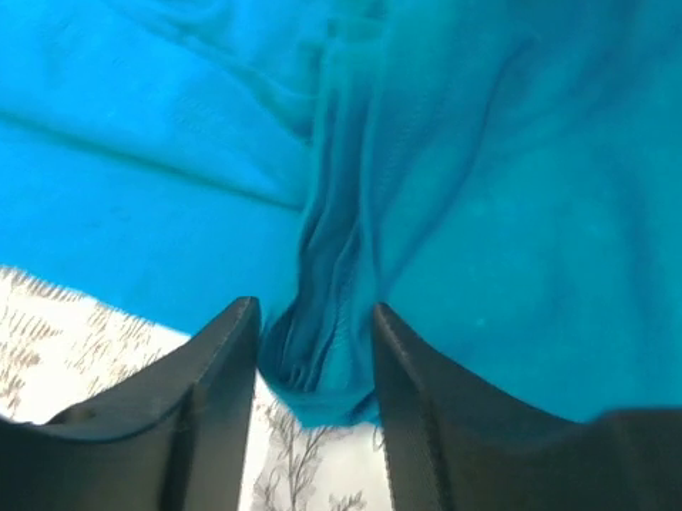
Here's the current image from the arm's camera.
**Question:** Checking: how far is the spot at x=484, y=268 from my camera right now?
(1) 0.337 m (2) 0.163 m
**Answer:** (2) 0.163 m

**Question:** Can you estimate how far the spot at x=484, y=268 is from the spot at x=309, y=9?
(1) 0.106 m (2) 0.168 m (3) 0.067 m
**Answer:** (1) 0.106 m

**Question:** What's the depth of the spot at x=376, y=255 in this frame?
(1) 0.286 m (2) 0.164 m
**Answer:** (2) 0.164 m

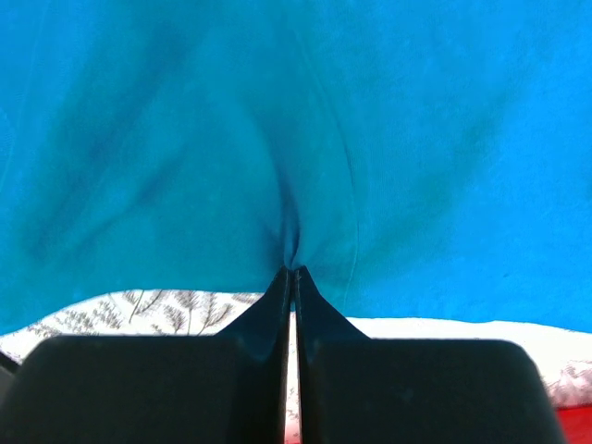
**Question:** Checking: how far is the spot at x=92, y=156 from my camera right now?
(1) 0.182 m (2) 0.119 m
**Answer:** (2) 0.119 m

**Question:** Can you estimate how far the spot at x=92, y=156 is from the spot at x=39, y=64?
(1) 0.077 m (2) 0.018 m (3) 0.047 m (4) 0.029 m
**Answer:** (4) 0.029 m

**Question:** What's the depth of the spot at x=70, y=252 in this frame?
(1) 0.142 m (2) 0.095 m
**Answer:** (1) 0.142 m

